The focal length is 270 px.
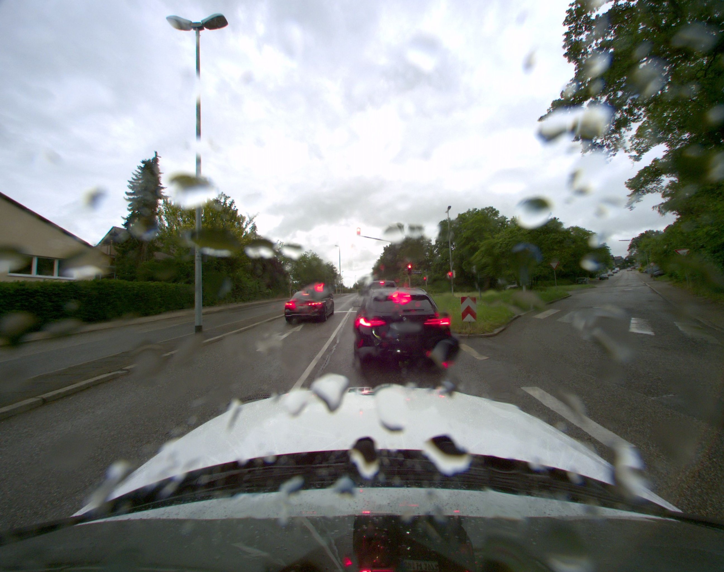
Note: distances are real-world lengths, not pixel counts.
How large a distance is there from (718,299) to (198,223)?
22.0 metres

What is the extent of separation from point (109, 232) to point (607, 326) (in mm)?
48853

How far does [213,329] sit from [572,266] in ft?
225

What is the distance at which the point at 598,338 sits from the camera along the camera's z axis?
6958 millimetres

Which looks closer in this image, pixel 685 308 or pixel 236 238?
pixel 685 308

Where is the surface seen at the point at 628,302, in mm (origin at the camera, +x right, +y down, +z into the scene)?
(14866, 990, 15407)

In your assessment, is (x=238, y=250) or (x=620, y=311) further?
(x=238, y=250)

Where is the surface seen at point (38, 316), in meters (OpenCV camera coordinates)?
(-14.37, 1.37, 11.85)

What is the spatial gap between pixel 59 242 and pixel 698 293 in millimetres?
42549

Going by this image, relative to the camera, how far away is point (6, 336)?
10.9 meters

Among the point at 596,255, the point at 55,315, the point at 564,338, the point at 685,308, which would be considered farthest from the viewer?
the point at 596,255

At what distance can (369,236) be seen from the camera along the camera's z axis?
2041 centimetres

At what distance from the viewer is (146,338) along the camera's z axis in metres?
9.57

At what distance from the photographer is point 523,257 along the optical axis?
16.2 meters

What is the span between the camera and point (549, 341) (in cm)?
683

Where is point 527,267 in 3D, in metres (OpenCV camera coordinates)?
(12.39, -1.24, 20.90)

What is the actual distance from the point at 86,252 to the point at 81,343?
17498 millimetres

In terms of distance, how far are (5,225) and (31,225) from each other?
1.18 meters

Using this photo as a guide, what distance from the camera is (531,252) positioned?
18365 mm

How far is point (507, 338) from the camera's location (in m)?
7.36

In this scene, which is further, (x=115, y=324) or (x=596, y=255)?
(x=596, y=255)

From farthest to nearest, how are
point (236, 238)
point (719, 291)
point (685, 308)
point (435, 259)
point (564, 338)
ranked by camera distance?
point (435, 259)
point (236, 238)
point (719, 291)
point (685, 308)
point (564, 338)

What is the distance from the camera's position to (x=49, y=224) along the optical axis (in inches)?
764
